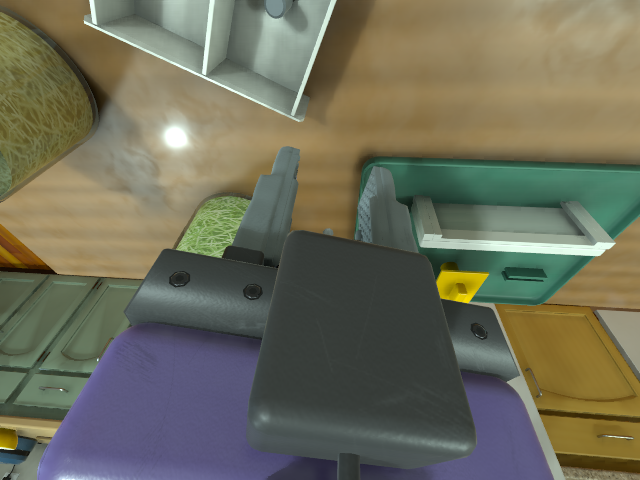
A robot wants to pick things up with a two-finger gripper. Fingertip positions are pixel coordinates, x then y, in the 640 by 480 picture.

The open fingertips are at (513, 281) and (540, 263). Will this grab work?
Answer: Yes

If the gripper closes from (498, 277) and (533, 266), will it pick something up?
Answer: No

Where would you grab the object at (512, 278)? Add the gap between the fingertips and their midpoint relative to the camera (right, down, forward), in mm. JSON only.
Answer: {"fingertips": [[488, 275], [554, 273]], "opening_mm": 85, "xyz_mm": [284, 49, 393]}

